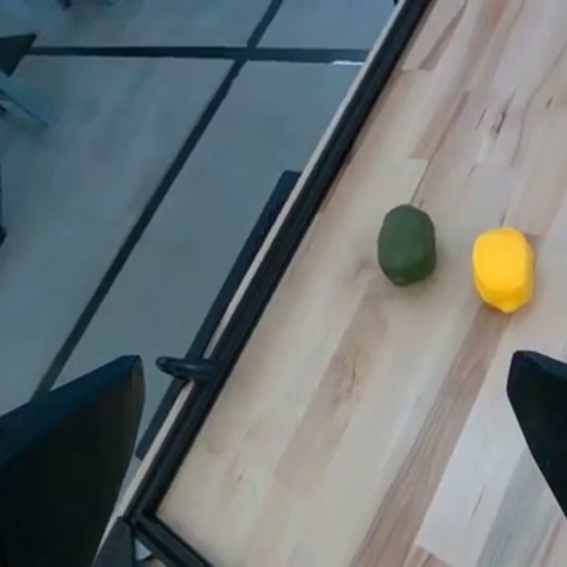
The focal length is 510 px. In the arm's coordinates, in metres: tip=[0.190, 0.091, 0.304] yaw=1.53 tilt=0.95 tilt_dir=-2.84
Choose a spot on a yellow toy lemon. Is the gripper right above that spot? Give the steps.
Yellow toy lemon: at (503, 251)
Where the gripper would land: (490, 522)
Gap right in the picture ≈ 0.051 m
Gap up in the picture ≈ 0.188 m
Picture right, in the arm's axes = (cos(yaw), sin(yaw)) = (cos(1.53), sin(1.53)) = (0.041, 0.999)
Picture up, in the arm's axes = (-sin(yaw), cos(yaw)) = (-0.999, 0.041)
Move = gap right × picture right + gap up × picture up = 0.051 × (0.041, 0.999) + 0.188 × (-0.999, 0.041) = (-0.186, 0.059) m
New position = tip + move = (0.190, 0.091) + (-0.186, 0.059) = (0.004, 0.150) m
Length of the move = √((-0.186)² + 0.059²) = 0.195 m
Lined up (within 0.02 m)? 0.195 ≥ 0.02, so no
